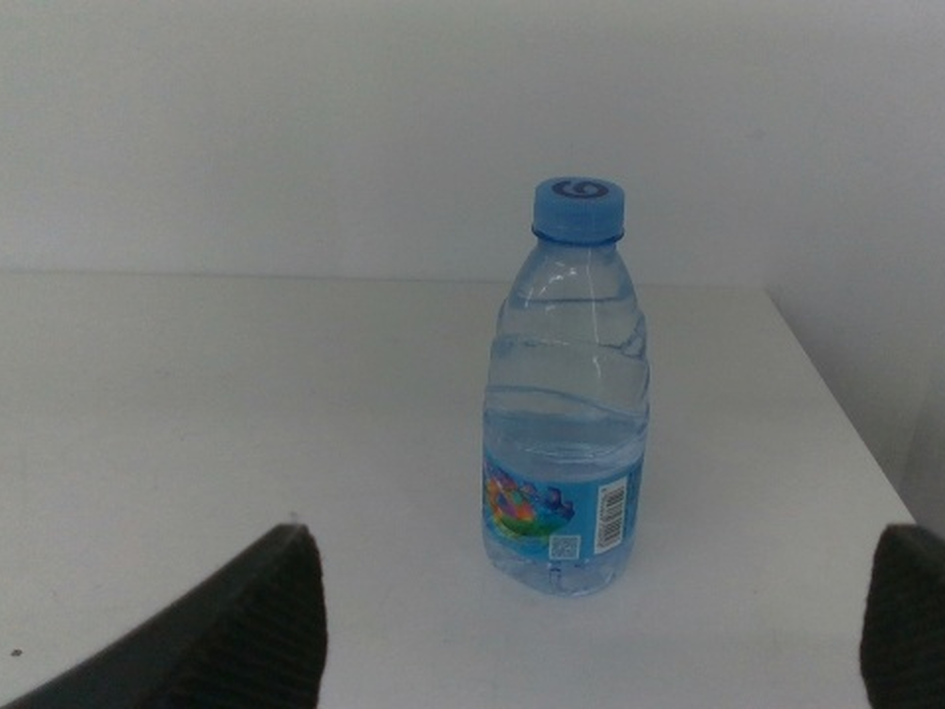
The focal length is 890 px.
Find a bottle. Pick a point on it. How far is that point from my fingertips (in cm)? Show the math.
Where the fingertips would meet: pixel (591, 599), depth: about 11.9 cm
Bottle: pixel (569, 371), depth: about 32.3 cm
Ahead = object depth - fingertip depth = 32.3 - 11.9 = 20.4 cm
Right of the fingertips: about 0.5 cm
Down from the fingertips: about -2.8 cm
Total distance = sqrt(ahead^2 + right^2 + down^2) = sqrt(20.4^2 + 0.5^2 + (-2.8)^2) = 20.6 cm
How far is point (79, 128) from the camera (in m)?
0.570
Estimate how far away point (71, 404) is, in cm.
47.7
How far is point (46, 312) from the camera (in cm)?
57.0
